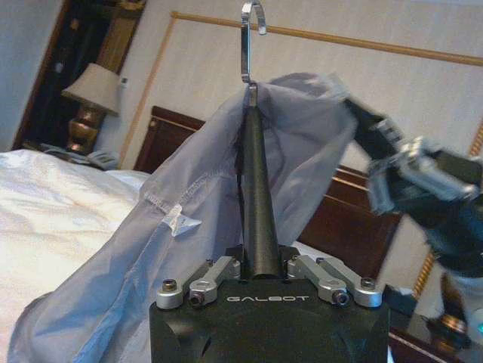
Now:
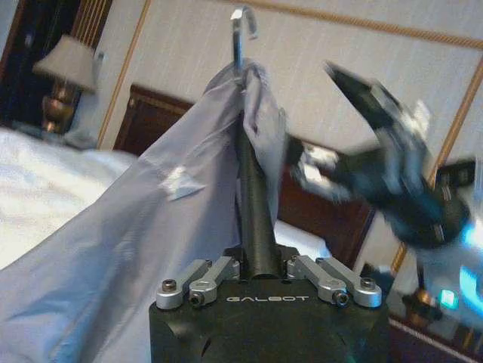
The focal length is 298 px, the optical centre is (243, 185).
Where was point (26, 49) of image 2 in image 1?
[56, 76]
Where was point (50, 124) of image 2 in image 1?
[76, 145]
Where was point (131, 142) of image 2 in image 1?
[151, 161]
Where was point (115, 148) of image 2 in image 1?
[135, 167]
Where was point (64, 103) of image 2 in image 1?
[89, 125]
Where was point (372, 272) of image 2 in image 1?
[393, 294]
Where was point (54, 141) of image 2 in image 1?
[79, 161]
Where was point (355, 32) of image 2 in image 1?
[369, 55]
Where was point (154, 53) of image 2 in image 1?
[174, 78]
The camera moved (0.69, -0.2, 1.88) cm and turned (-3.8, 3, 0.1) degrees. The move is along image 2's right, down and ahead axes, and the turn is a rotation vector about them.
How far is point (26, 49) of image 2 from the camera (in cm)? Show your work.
Same point in image 1: (56, 76)
Lens distortion: small
Corrected for the turn = (56, 76) rotated by (3.8, -3, -0.1) degrees = (28, 49)
Shift in x = 28 - 26 = 2 px, too small to triangulate
Depth ~ 298.4 cm
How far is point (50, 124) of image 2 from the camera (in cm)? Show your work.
Same point in image 1: (76, 145)
Lens distortion: small
Corrected for the turn = (76, 145) rotated by (3.8, -3, -0.1) degrees = (53, 123)
Shift in x = 53 - 50 = 3 px, too small to triangulate
Depth ~ 229.0 cm
